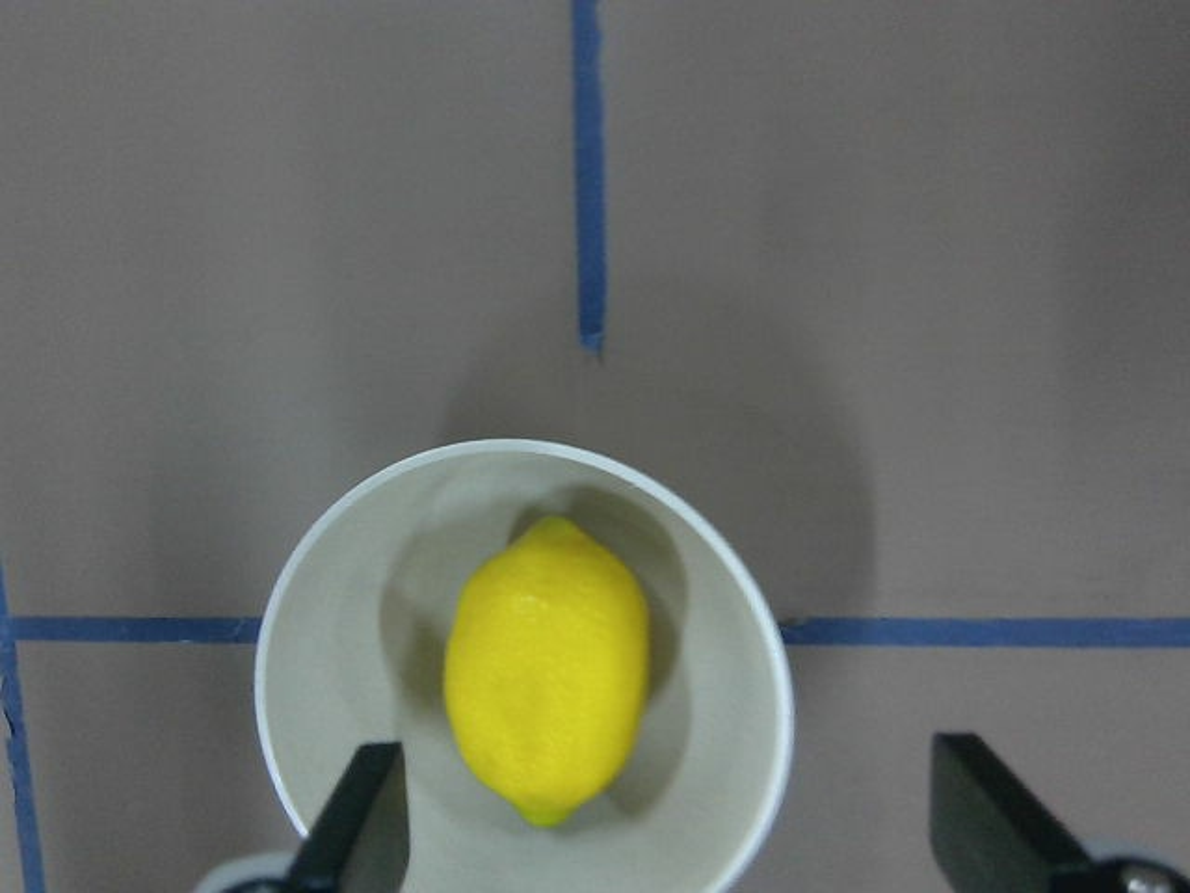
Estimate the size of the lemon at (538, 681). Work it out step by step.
Real size ≈ 7.4 cm
Edges: (463, 757), (636, 584)
Apparent size = √((636 − 463)² + (757 − 584)²) = 245 px
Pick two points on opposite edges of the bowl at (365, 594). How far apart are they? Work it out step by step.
Real size ≈ 15.2 cm
Edges: (255, 666), (787, 666)
Apparent size = 787 − 255 = 532 px
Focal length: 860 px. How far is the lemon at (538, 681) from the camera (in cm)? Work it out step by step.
Depth = focal length × real size / apparent size = 860 × 7.4 / 245 = 26.0 cm
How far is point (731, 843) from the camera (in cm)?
24.0
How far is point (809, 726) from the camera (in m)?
0.30
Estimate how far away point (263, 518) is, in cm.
31.7
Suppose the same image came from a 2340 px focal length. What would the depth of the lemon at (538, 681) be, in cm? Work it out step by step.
Depth = focal length × real size / apparent size = 2340 × 7.4 / 245 = 70.7 cm
